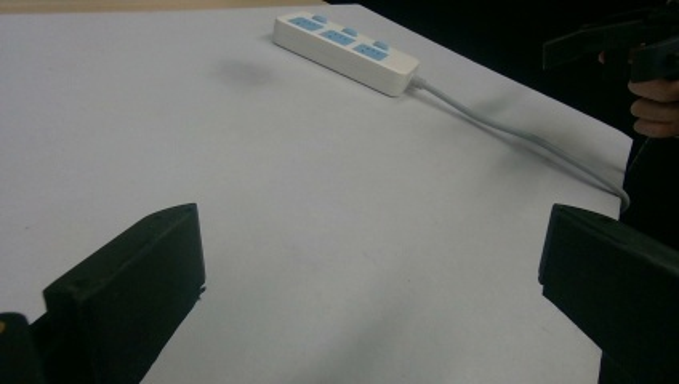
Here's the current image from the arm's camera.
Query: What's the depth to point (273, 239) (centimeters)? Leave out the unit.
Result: 19.7
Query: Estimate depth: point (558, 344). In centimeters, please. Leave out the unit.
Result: 19.4
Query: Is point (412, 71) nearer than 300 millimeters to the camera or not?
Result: No.
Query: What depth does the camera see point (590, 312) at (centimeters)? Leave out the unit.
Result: 7.0
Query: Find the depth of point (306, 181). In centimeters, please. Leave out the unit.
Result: 23.9
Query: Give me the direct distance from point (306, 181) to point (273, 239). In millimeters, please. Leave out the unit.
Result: 57
